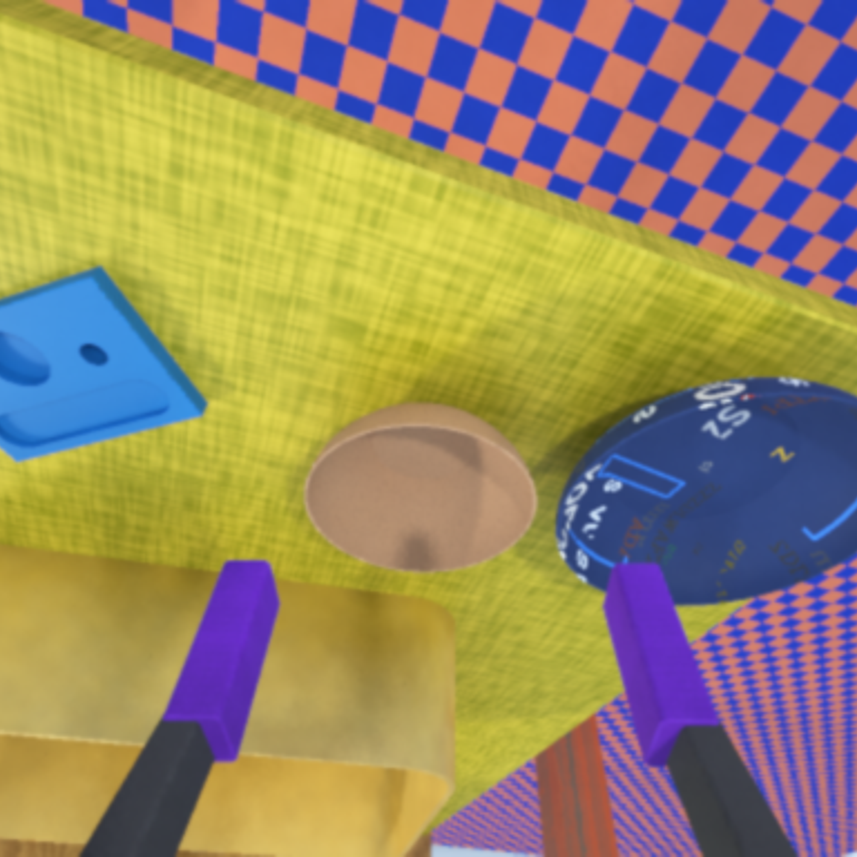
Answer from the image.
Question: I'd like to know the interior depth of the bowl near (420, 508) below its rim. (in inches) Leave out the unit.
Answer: 1.7

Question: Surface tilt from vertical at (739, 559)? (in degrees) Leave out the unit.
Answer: 42

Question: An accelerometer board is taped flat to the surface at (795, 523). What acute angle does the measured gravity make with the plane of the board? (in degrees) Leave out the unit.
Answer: 48

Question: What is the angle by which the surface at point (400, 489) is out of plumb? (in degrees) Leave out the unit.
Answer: 47

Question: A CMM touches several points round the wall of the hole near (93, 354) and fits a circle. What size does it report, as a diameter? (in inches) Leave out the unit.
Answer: 0.5

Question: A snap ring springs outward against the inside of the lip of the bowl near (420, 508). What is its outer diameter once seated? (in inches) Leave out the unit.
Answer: 4.3

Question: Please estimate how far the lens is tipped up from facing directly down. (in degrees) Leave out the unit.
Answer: 44

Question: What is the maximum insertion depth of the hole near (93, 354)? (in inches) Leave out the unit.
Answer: 0.3

